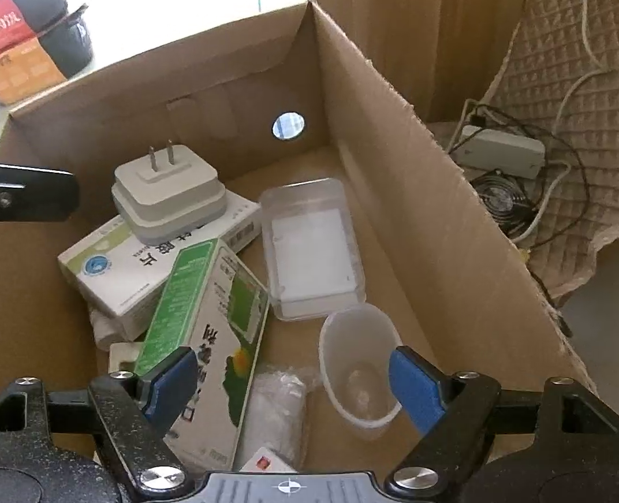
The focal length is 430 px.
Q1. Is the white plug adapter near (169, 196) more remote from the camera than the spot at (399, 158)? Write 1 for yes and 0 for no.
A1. 1

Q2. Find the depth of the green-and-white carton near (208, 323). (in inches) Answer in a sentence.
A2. The green-and-white carton near (208, 323) lies at roughly 8.2 inches from the camera.

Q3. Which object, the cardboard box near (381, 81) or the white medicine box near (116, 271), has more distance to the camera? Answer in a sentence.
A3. Of the cardboard box near (381, 81) and the white medicine box near (116, 271), the one with the larger depth is the white medicine box.

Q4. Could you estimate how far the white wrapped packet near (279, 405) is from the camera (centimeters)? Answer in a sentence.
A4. Seen from the camera, the white wrapped packet near (279, 405) lies at a depth of 21.8 centimeters.

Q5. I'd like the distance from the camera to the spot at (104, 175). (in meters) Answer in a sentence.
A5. Along the camera's viewing axis, the spot at (104, 175) is 0.287 meters out.

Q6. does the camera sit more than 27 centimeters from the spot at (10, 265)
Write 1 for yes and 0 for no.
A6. 0

